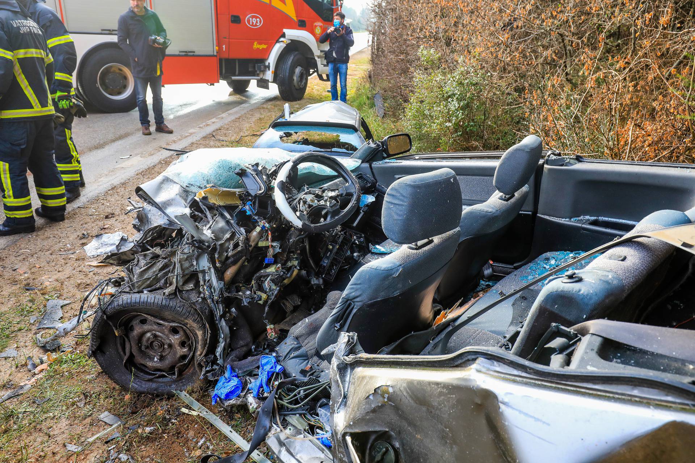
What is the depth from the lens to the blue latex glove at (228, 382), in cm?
262.5
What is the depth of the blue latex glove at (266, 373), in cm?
257.6
